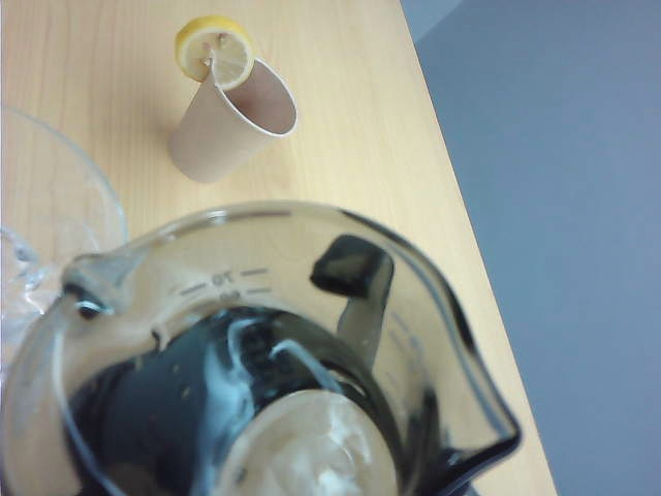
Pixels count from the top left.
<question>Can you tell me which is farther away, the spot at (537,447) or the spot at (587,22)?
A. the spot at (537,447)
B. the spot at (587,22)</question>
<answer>B. the spot at (587,22)</answer>
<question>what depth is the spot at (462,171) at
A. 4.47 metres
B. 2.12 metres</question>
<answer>B. 2.12 metres</answer>
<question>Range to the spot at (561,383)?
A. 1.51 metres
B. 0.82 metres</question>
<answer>A. 1.51 metres</answer>
